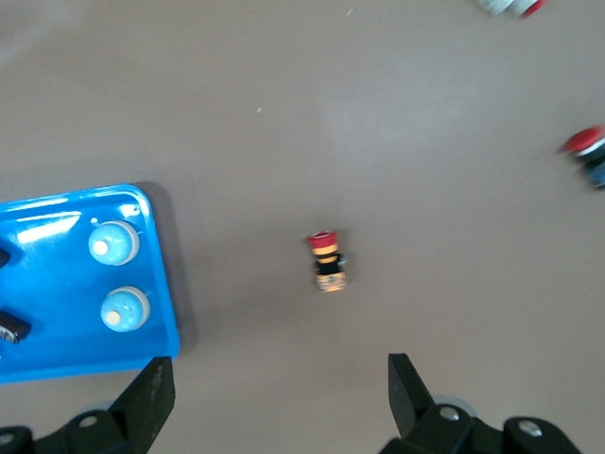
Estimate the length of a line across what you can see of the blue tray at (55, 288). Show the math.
Physical size ≈ 26.5 cm
Opposite edges: (71, 193), (91, 373)
Size in pixels = √((91 - 71)² + (373 - 193)²) = 181 px
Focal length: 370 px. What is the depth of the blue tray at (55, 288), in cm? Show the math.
Distance from the camera = focal length · physical size / size in pixels = 370 · 26.5 / 181 = 54.2 cm
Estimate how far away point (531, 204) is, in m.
0.480
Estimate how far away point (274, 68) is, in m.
0.478
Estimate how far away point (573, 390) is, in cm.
51.7
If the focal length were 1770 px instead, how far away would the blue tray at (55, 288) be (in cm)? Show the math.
Distance from the camera = focal length · physical size / size in pixels = 1770 · 26.5 / 181 = 259.1 cm
